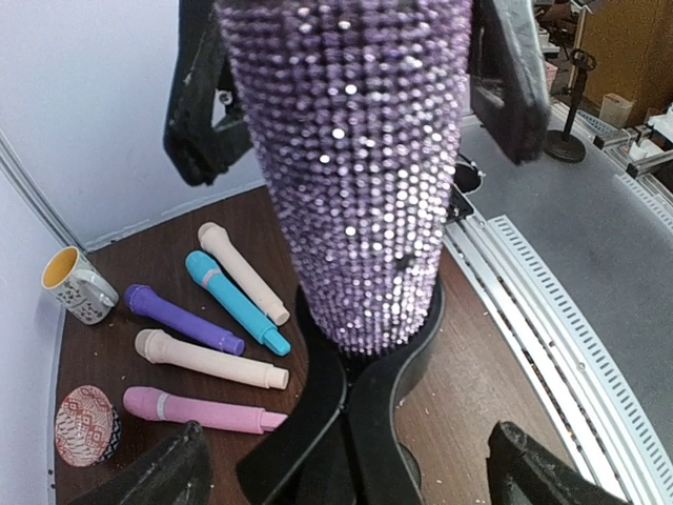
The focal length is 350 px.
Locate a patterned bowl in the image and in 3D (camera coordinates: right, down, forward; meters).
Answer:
(86,424), at (-0.380, 0.236, 0.387)

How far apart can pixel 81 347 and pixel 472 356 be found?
2.068ft

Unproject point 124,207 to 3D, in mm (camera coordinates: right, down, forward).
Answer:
(-490, -122, 675)

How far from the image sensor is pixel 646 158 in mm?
592

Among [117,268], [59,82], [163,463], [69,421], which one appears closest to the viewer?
[163,463]

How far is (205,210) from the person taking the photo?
66.0 centimetres

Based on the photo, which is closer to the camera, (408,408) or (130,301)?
(408,408)

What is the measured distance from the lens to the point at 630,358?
37.3 cm

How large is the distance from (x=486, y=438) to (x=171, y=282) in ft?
1.74

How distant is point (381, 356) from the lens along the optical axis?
0.319ft

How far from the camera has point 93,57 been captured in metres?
0.43

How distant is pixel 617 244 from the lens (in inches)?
19.33

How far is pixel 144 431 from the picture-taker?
398 millimetres

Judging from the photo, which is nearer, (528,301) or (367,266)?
(367,266)

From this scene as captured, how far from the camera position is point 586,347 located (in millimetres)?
398

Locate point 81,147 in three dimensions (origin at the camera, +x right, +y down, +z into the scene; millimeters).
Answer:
(-519, -226, 538)

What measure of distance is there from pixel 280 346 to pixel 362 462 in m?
0.39

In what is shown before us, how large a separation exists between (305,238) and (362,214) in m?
0.01

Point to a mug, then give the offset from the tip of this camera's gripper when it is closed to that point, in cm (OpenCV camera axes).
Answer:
[79,286], offset (-42.4, -1.6, 36.0)
